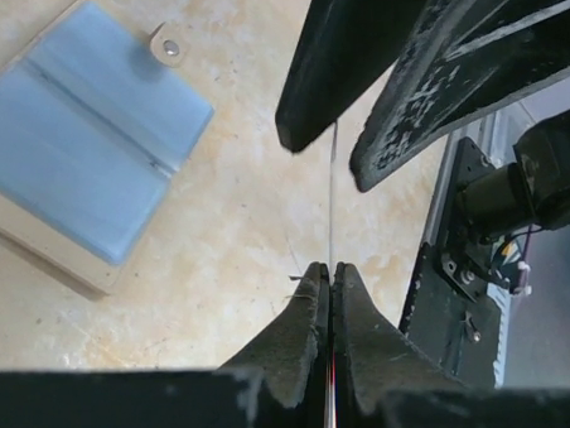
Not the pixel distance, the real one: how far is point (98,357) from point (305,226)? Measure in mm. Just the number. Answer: 171
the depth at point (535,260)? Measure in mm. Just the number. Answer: 606
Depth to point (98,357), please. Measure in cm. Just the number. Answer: 26.3
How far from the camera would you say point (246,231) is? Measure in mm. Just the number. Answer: 350
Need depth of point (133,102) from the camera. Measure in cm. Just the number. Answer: 31.7
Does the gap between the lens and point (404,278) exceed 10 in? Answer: yes
